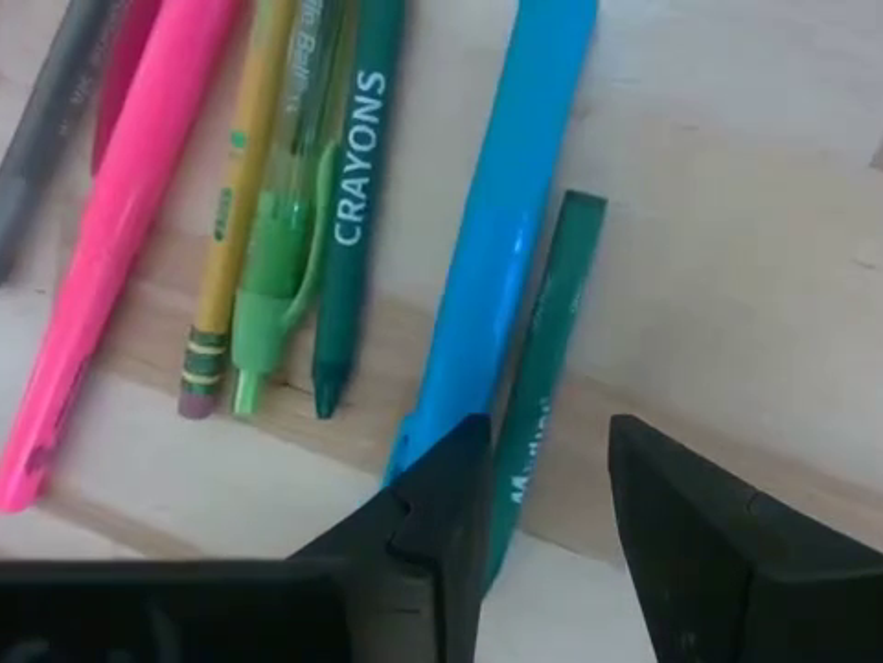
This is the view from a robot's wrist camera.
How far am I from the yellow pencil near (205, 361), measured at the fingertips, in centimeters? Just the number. 7.5
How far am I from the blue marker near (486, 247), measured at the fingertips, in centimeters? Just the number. 3.6
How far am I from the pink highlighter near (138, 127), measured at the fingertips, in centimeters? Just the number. 9.8
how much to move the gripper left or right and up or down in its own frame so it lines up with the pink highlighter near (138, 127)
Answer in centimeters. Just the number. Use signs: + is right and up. -7.9, 5.3
